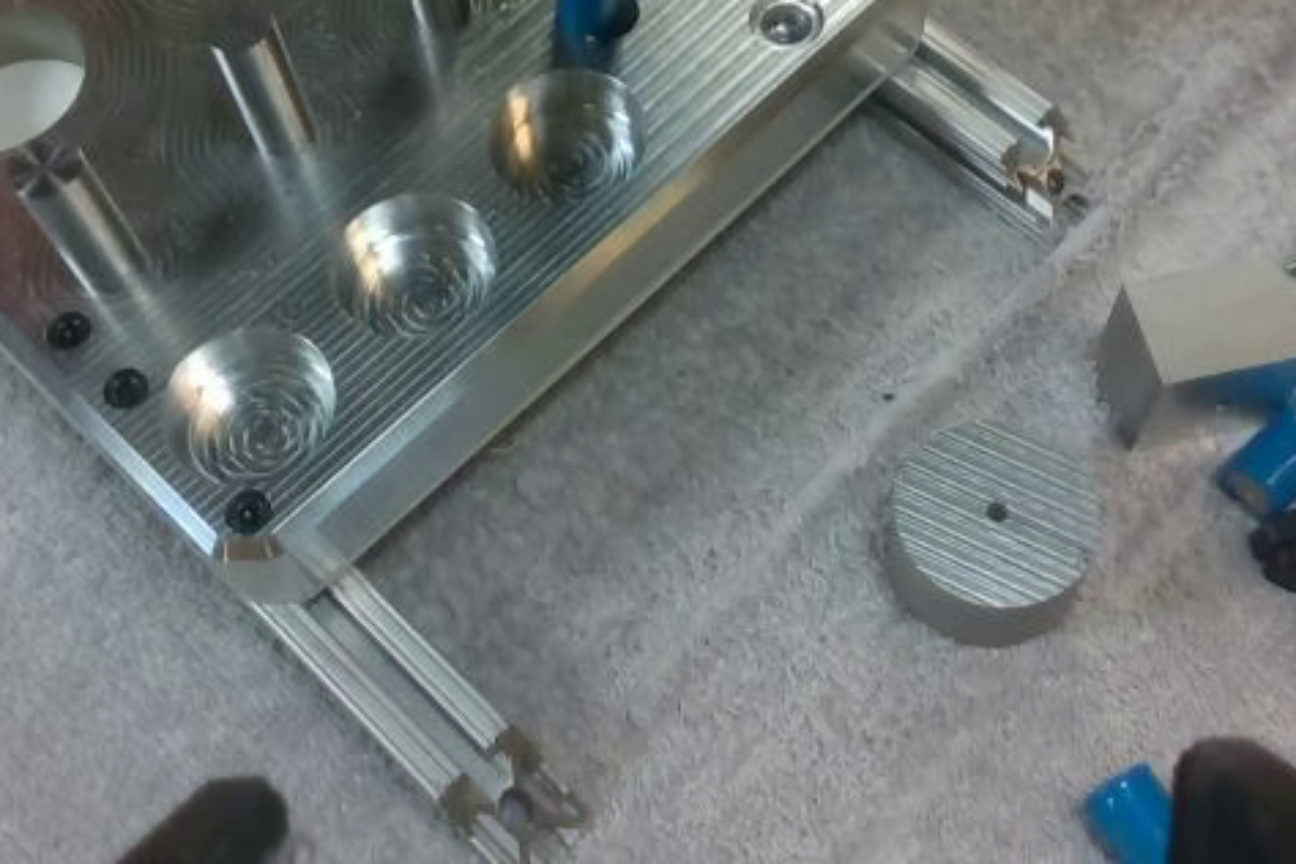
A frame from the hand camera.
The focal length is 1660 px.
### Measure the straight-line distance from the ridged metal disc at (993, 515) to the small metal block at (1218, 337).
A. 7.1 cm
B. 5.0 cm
A

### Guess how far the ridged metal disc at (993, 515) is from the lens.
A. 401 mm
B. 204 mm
A

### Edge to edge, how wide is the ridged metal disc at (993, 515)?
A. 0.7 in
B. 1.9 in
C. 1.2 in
B

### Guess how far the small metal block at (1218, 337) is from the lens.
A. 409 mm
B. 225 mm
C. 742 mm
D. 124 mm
A

